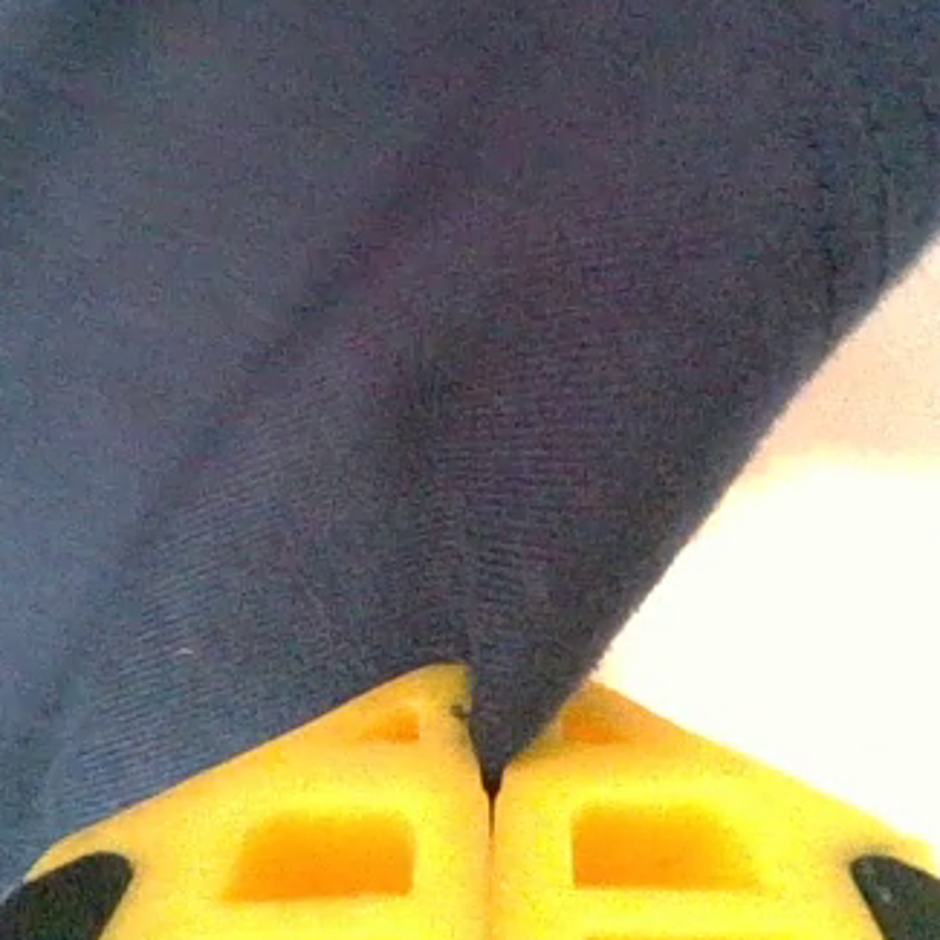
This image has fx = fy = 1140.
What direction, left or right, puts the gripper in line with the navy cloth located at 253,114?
left
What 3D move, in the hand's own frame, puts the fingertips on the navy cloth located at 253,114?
left 2.7 cm, then up 3.6 cm, then forward 5.5 cm
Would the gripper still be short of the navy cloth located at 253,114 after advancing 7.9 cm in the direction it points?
no
